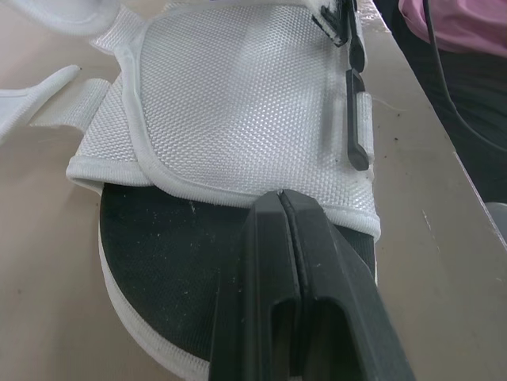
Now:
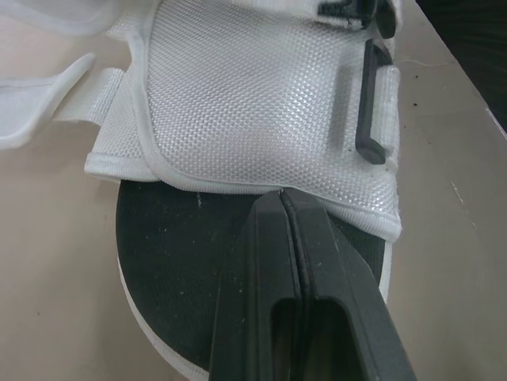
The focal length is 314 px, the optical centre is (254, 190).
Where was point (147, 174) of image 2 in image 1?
moved
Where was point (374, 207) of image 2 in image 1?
moved
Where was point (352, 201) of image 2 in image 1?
moved
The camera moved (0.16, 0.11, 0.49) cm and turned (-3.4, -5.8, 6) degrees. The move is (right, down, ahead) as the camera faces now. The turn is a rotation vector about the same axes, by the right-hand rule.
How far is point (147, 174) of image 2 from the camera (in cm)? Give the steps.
Same point in image 1: it moved, so can't triangulate
Depth ≈ 10.3 cm
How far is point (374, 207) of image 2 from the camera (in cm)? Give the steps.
Same point in image 1: it moved, so can't triangulate
Depth ≈ 8.9 cm
